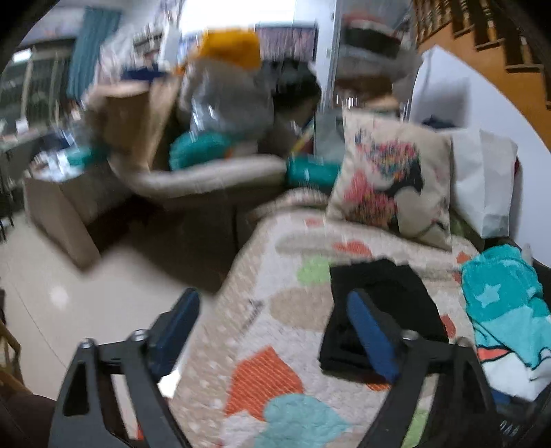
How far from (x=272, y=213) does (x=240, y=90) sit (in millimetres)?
512

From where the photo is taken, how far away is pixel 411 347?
58 millimetres

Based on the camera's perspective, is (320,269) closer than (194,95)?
Yes

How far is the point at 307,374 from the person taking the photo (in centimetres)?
21.1

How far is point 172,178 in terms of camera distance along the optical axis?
582 mm

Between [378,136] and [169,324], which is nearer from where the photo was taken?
[169,324]

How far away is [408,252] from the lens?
43.8 cm

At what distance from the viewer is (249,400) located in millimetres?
181

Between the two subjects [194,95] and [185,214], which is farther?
[185,214]

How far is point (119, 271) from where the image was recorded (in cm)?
76.2

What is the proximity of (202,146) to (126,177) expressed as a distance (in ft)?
1.121

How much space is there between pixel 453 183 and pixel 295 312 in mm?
655

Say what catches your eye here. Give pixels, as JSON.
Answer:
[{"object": "white paper bag", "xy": [482, 183]}, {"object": "pale tiled floor", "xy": [52, 276]}]

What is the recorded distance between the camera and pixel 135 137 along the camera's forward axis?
0.611 meters

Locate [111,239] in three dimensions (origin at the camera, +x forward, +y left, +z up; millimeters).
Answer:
(869, 852, -39)

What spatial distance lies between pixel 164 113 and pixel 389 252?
79.8cm

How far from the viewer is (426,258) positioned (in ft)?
1.374

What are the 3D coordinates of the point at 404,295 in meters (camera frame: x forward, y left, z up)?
(0.270, -0.197, -0.097)
